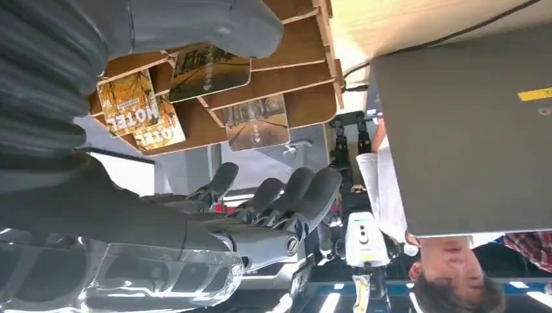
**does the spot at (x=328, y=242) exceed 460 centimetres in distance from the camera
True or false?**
false

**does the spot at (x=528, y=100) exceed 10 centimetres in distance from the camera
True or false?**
true

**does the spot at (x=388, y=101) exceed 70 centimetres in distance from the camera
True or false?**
false

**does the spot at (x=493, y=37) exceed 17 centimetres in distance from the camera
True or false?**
true

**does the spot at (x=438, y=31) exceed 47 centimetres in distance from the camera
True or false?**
false

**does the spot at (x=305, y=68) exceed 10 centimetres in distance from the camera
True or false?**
true

